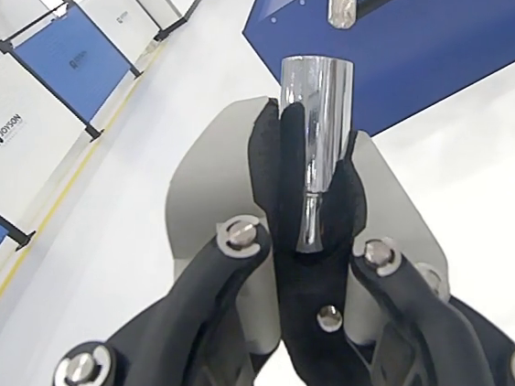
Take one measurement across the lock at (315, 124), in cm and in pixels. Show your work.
Real span: about 4.9 cm
Edges: (311, 252), (318, 55)
Apparent span = sqrt((318 - 311)^2 + (252 - 55)^2) = 197 px
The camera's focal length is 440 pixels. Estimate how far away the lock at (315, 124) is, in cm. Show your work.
Distance = focal length * real span / apparent span = 440 * 4.9 / 197 = 10.9 cm
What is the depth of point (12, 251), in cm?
305.7
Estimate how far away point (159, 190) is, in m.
2.463
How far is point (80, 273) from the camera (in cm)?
225.7
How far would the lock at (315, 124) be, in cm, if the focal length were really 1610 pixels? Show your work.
Distance = focal length * real span / apparent span = 1610 * 4.9 / 197 = 40.0 cm
